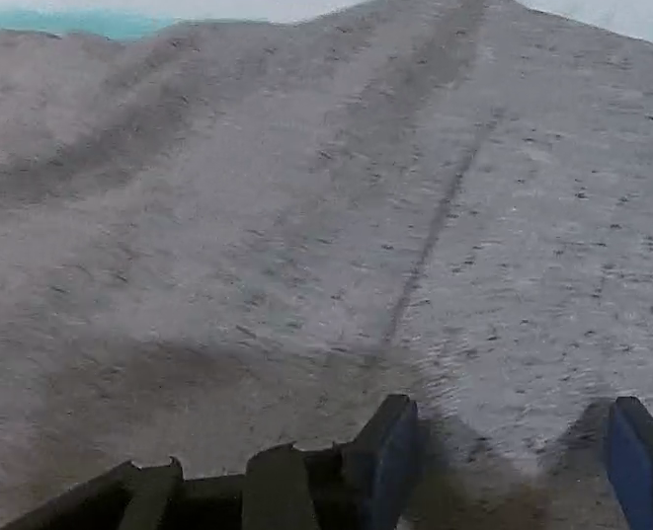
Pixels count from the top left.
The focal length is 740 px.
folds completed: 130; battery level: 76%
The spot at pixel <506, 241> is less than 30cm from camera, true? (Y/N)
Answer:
Y
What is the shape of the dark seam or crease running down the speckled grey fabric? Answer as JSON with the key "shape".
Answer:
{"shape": "line"}
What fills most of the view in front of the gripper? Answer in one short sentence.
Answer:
A speckled grey fabric with soft folds fills most of the view.
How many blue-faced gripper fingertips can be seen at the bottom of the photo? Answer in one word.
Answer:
Two
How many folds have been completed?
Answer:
130 folds have been completed.
